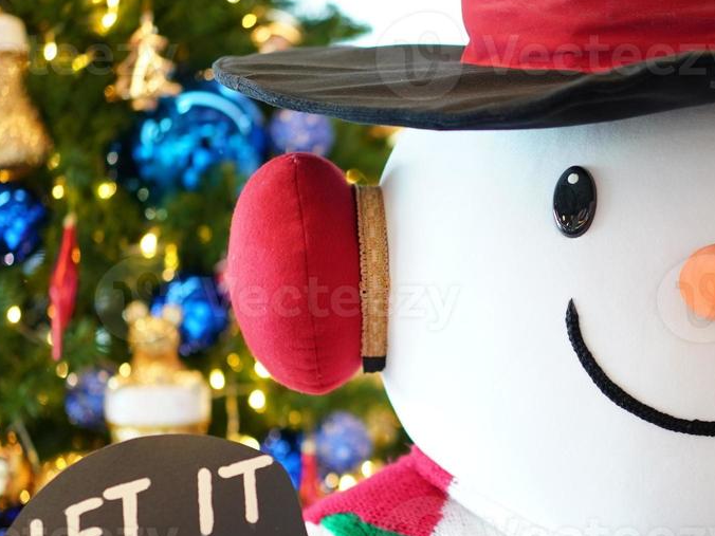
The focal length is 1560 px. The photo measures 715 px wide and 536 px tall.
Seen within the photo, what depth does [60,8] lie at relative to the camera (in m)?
2.13

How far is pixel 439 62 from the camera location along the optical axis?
1.45 metres

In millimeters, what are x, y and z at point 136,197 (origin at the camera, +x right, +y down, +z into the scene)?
(-303, -97, 2197)

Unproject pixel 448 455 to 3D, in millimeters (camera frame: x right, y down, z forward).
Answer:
(77, 158, 1315)

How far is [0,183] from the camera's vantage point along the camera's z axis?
215 cm

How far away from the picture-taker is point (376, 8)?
10.9 ft

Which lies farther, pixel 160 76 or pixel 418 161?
pixel 160 76

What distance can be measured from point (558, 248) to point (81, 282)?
105 centimetres

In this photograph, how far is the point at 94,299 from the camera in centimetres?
213

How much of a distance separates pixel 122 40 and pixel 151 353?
426 millimetres

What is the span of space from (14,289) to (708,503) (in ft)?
3.82

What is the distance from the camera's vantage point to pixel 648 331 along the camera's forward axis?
3.92ft

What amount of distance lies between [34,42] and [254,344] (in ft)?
3.08

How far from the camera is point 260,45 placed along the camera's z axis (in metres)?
2.18

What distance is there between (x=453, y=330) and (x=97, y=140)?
0.98 meters

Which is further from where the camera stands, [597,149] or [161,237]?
[161,237]

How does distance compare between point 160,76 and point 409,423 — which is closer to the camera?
point 409,423

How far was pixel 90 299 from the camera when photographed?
2.14m

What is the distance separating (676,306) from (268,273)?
1.12ft

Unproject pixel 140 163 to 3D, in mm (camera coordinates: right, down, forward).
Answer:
(-295, -142, 2170)

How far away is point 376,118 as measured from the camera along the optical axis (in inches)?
48.1
